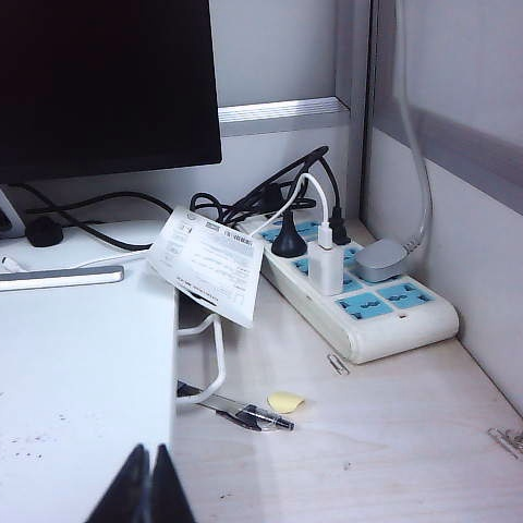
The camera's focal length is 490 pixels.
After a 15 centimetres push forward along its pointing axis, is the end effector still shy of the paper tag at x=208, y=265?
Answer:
Yep.
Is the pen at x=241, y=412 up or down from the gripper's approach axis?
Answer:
To aim directly at the pen at x=241, y=412, the end effector must shift, in its own frame, down.
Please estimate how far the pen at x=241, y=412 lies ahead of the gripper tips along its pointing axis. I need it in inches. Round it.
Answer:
Around 8 inches forward.
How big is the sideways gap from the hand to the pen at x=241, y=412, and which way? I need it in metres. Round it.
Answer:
Just about 0.04 metres right.
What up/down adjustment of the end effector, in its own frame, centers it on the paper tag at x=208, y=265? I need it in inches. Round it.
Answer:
The gripper's vertical error to the paper tag at x=208, y=265, expressed in its own frame, is 7 inches down.
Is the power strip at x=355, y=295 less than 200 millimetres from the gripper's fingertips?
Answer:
Nope.
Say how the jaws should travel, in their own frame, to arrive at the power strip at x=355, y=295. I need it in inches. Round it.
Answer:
It's 6 inches right, 7 inches down and 12 inches forward.
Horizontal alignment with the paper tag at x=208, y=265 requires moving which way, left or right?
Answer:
Right, that's it.
